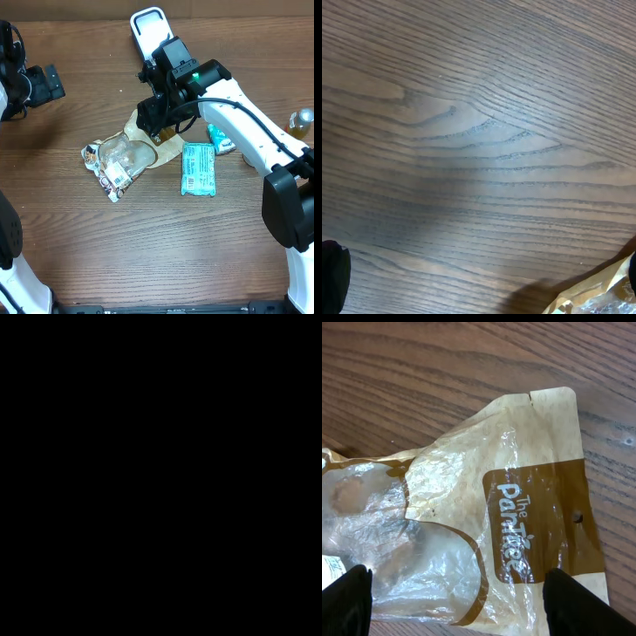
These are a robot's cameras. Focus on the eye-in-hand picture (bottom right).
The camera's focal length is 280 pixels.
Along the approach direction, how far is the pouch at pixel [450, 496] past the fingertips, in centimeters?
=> 7.0 centimeters
